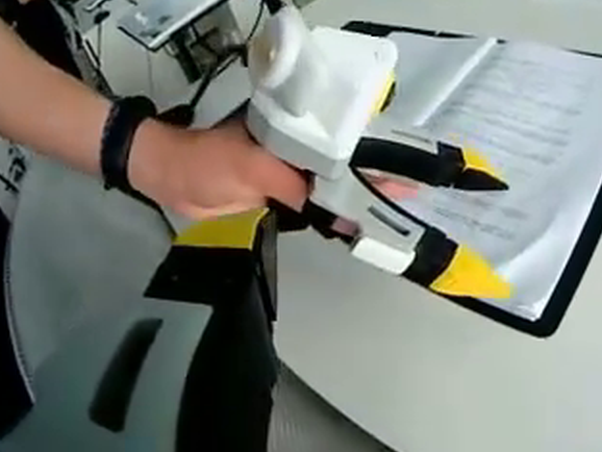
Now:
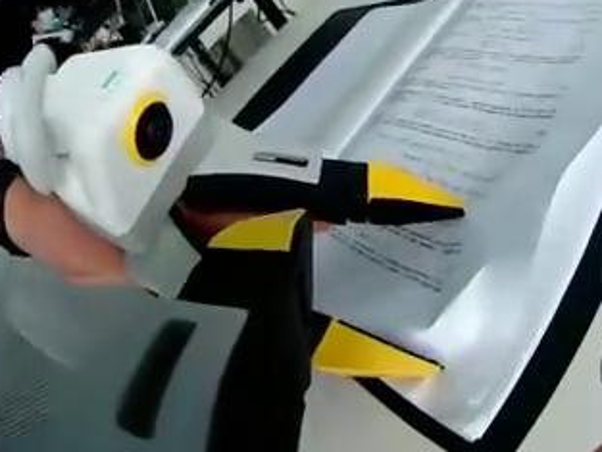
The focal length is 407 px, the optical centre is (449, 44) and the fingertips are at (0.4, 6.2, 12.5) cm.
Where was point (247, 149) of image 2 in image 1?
[386, 124]
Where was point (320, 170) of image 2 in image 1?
[436, 147]
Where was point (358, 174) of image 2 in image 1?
[457, 153]
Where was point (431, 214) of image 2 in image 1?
[492, 186]
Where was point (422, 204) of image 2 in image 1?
[492, 178]
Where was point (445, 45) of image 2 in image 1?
[482, 82]
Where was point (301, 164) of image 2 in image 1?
[424, 141]
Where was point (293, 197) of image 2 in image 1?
[418, 163]
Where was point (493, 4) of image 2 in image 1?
[517, 61]
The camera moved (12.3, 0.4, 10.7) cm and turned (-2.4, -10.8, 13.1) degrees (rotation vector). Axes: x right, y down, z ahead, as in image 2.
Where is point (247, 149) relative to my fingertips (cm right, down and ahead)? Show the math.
Match in image 1: (386, 124)
Lens distortion: too large to triangulate
Estimated depth ≈ 16.9 cm
Right of the camera ≈ -9.5 cm
Down from the camera ≈ 4.9 cm
From the fingertips = (right, down, depth) - fingertips = (-9.5, 4.9, 16.9) - (0.4, 6.2, 12.5) = (-9.9, -1.3, 4.4) cm
Between the fingers? no
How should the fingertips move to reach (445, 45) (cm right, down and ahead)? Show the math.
Match in image 1: (482, 82)
Lens distortion: small
Without the rotation = (482, 82) rotated by (2.4, 10.8, -13.1) degrees = (567, 48)
Disparity in x = 567 - 445 = 122 px
Pixels from centre = 567 - 449 = 118 px
Depth = (focal length × move right - pixels from centre × move ahead) / disparity = (407 × 12.3 - 118 × 10.7) / 122 = (5006.1 - 1262.6) / 122 = 3743.5 / 122 = 30.7 cm
Right of the camera = (x - centre x) × depth / focal length = (445 - 449) × 30.7 / 407 = -0.3 cm
Down from the camera = (y - centre y) × depth / focal length = (45 - 44) × 30.7 / 407 = 0.1 cm
From the fingertips = (right, down, depth) - fingertips = (-0.3, 0.1, 30.7) - (0.4, 6.2, 12.5) = (-0.7, -6.1, 18.2) cm
Between the fingers? no
